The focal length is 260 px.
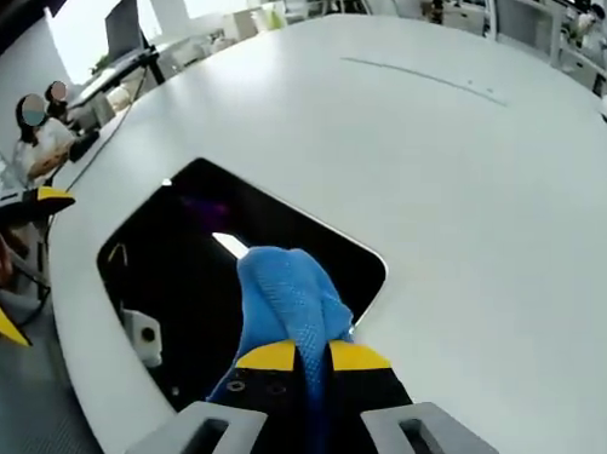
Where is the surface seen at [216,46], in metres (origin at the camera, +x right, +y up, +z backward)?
(-1.511, 3.156, -3.460)

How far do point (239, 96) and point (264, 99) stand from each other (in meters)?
0.058

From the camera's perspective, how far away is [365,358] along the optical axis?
8.8cm

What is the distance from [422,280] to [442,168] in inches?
4.24

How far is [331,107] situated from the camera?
278 mm

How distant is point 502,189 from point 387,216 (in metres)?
0.115

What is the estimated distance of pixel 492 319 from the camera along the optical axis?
119 millimetres

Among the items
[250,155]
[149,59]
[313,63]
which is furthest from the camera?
[149,59]

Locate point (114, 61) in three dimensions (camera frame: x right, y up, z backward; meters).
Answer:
(-0.691, 0.612, -0.592)

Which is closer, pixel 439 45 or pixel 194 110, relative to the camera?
pixel 194 110

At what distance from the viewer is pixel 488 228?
0.507 feet

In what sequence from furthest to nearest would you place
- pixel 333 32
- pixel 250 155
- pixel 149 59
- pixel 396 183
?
1. pixel 149 59
2. pixel 333 32
3. pixel 250 155
4. pixel 396 183

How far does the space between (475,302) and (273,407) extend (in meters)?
0.134

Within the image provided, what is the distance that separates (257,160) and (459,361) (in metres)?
0.232

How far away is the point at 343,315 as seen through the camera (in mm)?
113

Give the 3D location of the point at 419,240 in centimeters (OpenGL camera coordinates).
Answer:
(7.9, -0.9, -16.0)

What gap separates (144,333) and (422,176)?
248mm

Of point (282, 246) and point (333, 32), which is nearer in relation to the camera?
point (282, 246)

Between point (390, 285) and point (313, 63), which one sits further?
point (313, 63)

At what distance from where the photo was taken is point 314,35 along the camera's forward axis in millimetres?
538

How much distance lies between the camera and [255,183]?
0.717 ft

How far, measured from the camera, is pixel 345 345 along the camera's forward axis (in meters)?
0.099

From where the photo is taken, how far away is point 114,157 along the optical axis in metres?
0.333
